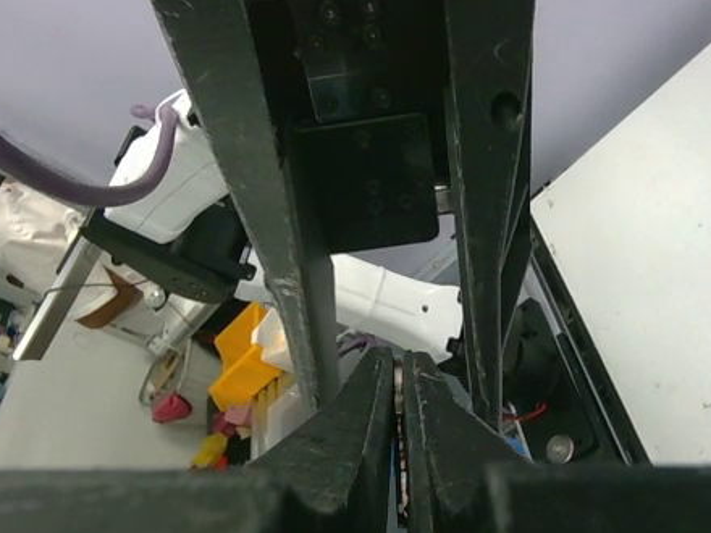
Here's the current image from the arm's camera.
If I'm looking through this camera, how far away is the spot at pixel (681, 125)?
=> 2.2 ft from the camera.
Compute the depth of the spot at pixel (516, 157) in camera coordinates.
=> About 0.5 ft.
what depth is the spot at pixel (117, 435) at
=> The depth is 8.1 ft.
